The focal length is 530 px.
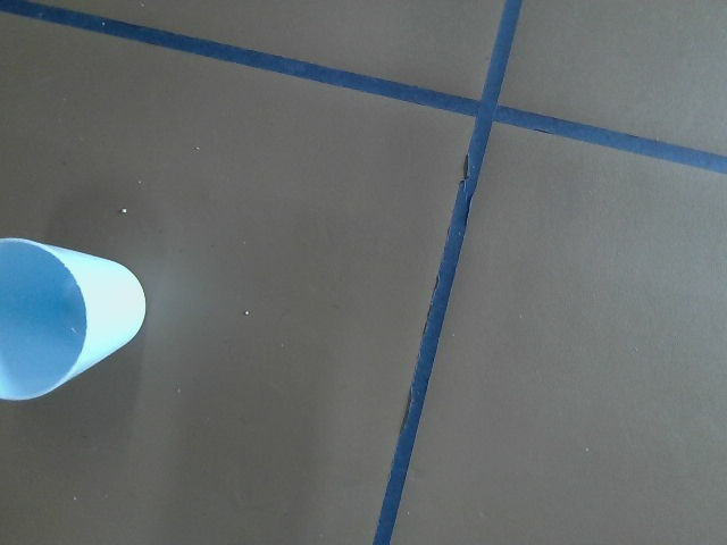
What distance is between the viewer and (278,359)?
1.072 feet

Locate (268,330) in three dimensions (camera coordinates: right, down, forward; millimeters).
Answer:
(-60, 38, 327)

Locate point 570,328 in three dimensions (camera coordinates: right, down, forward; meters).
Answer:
(0.126, 0.035, 0.320)

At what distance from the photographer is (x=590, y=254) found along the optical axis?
31.9 cm

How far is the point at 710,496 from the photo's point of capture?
0.320 meters

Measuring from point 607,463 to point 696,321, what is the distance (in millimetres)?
102

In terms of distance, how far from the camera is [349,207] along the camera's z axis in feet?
1.060

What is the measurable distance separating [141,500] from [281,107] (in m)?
0.262

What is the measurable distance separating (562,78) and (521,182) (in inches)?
2.62

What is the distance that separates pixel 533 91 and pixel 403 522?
0.277m

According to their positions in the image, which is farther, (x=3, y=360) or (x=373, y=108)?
(x=373, y=108)

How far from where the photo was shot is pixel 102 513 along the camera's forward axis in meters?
0.333

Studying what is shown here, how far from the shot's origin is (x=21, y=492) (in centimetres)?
33.4

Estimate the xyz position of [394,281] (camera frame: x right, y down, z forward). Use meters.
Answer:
(0.018, 0.006, 0.323)

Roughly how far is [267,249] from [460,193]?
0.124m

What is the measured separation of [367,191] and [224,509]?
0.717 feet

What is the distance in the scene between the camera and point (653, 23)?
1.031 ft

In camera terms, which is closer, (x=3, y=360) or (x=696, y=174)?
(x=3, y=360)

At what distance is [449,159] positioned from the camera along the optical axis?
1.051ft

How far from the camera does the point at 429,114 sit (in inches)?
12.61
